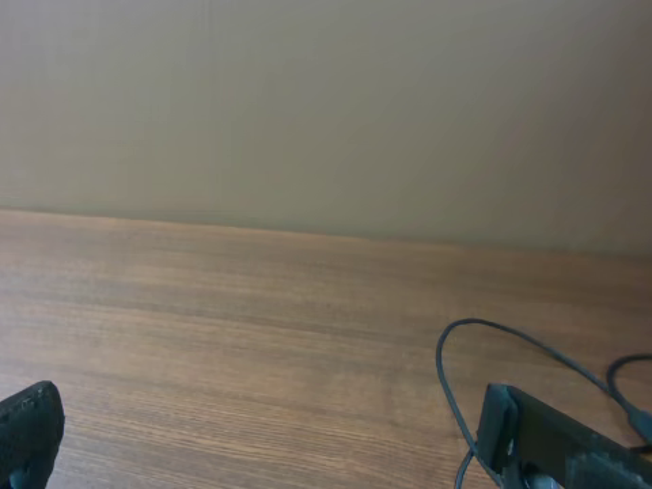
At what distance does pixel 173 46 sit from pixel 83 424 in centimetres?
46.8

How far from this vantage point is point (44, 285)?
471mm

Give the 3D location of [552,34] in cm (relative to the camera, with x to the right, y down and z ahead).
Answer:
(25.7, -24.0, 53.0)

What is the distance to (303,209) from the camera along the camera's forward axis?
64.6cm

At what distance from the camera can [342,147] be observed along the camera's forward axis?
60.3 cm

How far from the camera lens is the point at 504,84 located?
1.827 feet

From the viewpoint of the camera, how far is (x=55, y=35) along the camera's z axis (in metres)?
0.560

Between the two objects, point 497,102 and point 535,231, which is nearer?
point 497,102

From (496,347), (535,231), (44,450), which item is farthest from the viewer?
(535,231)

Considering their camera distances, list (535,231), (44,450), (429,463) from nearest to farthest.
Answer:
(44,450) → (429,463) → (535,231)

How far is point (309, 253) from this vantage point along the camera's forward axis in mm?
584

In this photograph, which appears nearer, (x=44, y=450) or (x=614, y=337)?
(x=44, y=450)

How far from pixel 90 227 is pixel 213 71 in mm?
295

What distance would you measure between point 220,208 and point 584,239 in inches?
20.14

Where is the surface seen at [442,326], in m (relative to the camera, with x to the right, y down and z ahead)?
(0.113, 0.081, 0.451)

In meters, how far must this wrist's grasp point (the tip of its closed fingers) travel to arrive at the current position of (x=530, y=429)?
0.048

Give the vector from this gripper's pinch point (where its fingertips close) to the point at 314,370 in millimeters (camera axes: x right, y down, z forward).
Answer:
(0, 74, 287)

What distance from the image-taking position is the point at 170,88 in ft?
1.911

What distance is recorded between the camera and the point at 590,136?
1.892 ft

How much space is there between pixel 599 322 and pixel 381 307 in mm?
219

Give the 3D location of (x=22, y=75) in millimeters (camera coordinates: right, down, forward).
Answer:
(-437, -244, 586)

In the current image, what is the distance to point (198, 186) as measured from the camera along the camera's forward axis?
25.31 inches

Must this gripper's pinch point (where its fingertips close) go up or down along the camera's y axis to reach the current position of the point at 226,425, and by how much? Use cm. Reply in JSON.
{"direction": "down", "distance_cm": 9.9}

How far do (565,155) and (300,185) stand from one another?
1.121 ft

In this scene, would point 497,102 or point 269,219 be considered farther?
point 269,219

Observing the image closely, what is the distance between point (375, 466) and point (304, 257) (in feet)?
1.022

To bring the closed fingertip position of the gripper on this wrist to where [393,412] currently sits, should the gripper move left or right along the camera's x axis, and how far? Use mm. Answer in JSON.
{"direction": "right", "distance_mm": 61}
